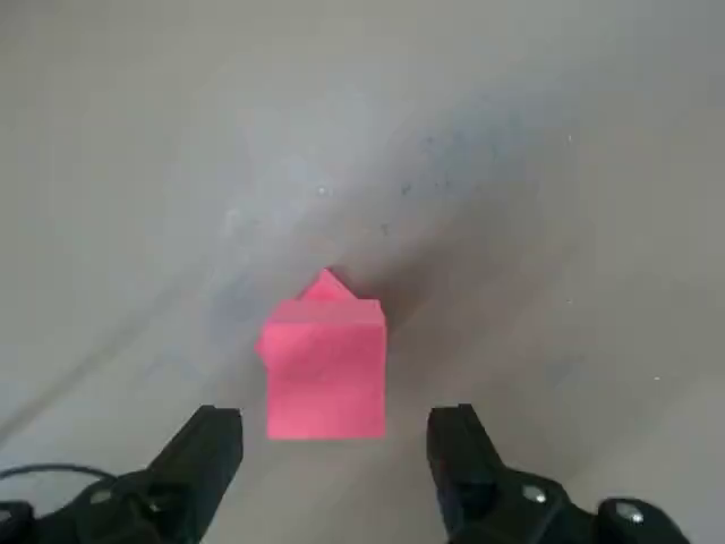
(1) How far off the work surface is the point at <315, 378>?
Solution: 12 cm
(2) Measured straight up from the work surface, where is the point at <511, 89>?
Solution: 0 cm
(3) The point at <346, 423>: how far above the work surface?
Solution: 12 cm
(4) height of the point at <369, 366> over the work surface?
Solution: 12 cm
